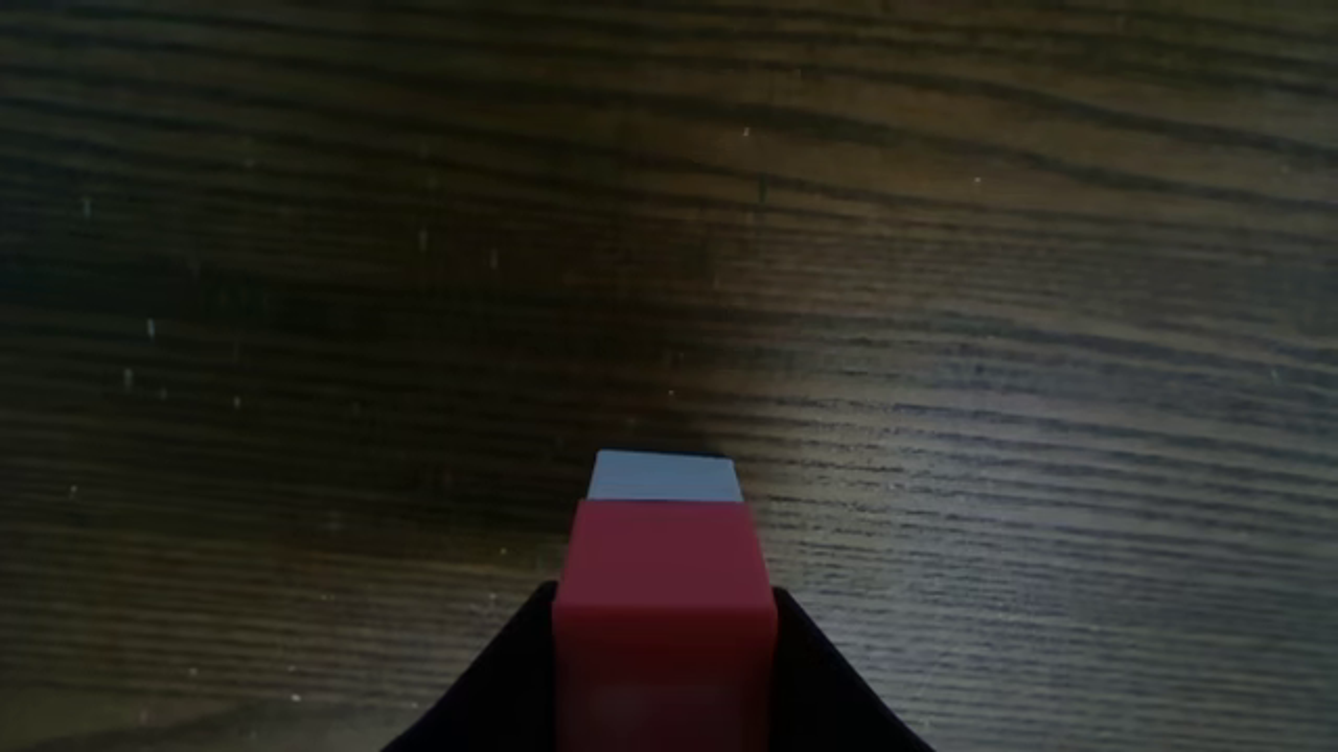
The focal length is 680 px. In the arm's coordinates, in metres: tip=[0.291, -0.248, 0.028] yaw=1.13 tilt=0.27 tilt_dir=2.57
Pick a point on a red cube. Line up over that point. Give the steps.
Red cube: at (667, 596)
Spot straight below the gripper: (657, 626)
Gap right in the picture: about 0.000 m
Gap up in the picture: about 0.011 m
Picture right, in the arm's axes = (cos(yaw), sin(yaw)) = (cos(1.13), sin(1.13)) = (0.427, 0.904)
Picture up, in the arm's axes = (-sin(yaw), cos(yaw)) = (-0.904, 0.427)
Move = gap right * picture right + gap up * picture up = 0.000 * (0.427, 0.904) + 0.011 * (-0.904, 0.427) = (-0.010, 0.005) m
Target = tip + move = (0.291, -0.248) + (-0.010, 0.005) = (0.281, -0.243) m
Distance to move = sqrt((-0.010)^2 + 0.005^2) = 0.011 m
Lined up before moving (within 0.02 m)? 0.011 < 0.02, so yes
